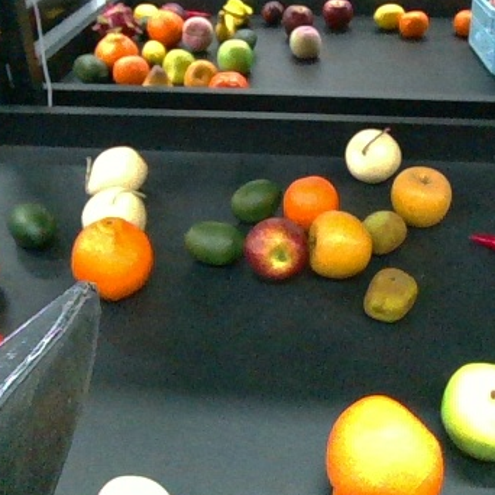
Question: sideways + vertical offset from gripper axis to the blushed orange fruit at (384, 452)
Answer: right: 0.07 meters, down: 0.35 meters

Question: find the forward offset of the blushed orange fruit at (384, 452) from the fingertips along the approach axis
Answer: 0.21 meters

